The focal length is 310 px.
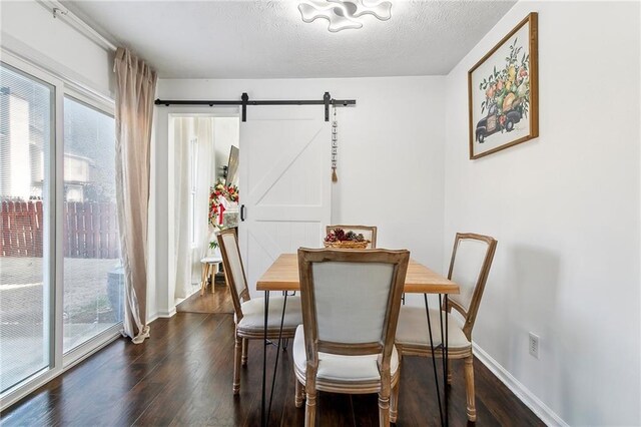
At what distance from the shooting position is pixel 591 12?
138cm

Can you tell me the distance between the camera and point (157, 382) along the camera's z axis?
1.95m

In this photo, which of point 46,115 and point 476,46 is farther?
point 476,46

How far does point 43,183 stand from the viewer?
6.34 feet

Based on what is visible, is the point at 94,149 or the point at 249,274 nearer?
the point at 94,149

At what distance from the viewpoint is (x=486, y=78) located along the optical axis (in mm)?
2262

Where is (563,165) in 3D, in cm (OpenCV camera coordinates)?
(124, -24, 156)

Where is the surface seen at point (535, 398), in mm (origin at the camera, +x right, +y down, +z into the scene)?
(1206, 1038, 1713)

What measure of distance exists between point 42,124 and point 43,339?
4.48 ft

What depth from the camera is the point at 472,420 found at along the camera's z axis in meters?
1.61

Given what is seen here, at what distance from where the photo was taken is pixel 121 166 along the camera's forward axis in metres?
2.45

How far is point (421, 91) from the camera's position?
10.1 ft

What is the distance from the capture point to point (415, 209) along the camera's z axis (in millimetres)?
3096

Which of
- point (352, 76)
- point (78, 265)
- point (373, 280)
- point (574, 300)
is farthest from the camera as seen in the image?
point (352, 76)

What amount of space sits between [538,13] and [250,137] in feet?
8.01

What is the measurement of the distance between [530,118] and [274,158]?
2.17 metres

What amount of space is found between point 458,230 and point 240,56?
2.48 m

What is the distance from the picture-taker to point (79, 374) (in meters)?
2.04

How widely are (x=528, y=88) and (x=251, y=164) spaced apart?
2.37 m

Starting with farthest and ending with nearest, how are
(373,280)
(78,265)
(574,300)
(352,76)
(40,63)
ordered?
(352,76)
(78,265)
(40,63)
(574,300)
(373,280)

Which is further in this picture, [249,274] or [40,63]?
[249,274]

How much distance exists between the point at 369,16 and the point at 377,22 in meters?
0.11

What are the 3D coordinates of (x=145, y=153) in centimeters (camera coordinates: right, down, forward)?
(-156, -53, 272)
